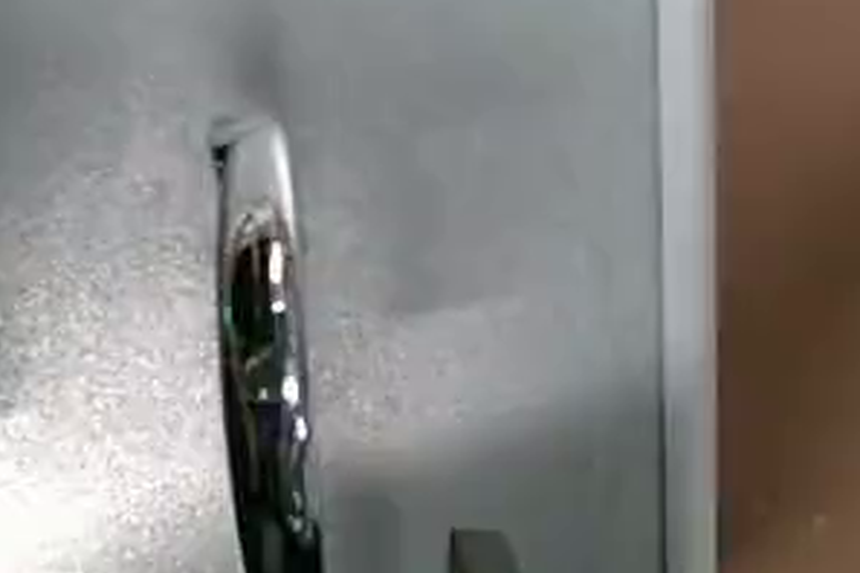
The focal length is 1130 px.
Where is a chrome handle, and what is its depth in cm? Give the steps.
Location: (259, 247)
Edge pixels: (235, 508), (316, 500)
Size in pixels = √((316 - 235)² + (508 - 500)²) = 81 px
True size ≈ 1.1 cm
Depth = focal length × true size / size in pixels = 1130 × 1.1 / 81 = 15.3 cm
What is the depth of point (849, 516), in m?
0.403
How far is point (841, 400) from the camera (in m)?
0.388
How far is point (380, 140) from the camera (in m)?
0.169
